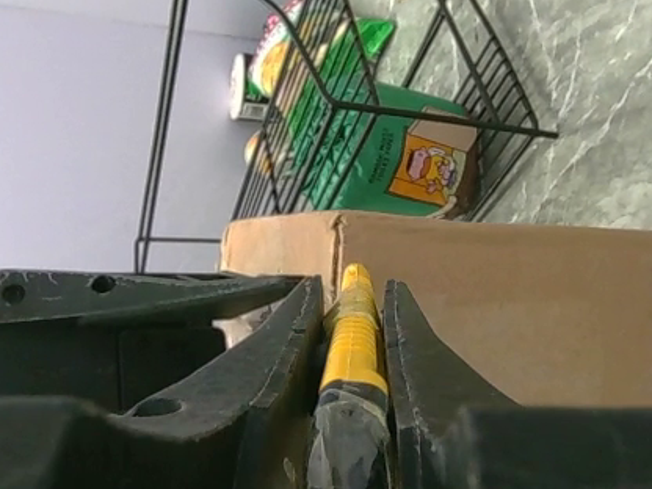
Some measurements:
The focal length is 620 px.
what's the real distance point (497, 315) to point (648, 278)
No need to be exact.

9 cm.

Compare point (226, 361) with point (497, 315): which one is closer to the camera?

Point (226, 361).

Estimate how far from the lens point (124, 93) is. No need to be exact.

95 cm.

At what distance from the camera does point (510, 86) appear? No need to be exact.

47 cm.

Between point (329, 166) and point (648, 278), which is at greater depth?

Point (329, 166).

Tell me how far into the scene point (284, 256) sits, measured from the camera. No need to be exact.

27 cm.

